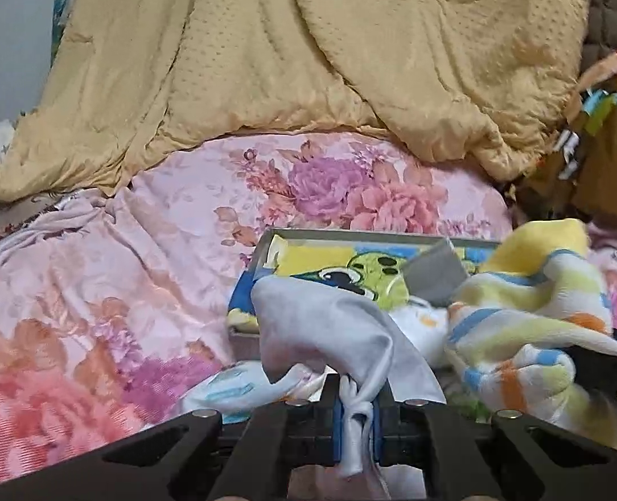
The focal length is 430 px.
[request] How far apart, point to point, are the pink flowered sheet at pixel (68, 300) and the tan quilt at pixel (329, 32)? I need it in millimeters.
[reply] 719 mm
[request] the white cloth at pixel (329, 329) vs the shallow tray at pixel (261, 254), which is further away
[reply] the shallow tray
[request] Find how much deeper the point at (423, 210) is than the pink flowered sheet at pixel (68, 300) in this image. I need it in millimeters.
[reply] 311 mm
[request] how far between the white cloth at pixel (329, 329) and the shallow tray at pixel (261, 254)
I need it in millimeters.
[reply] 374 mm
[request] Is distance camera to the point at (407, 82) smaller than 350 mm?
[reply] no
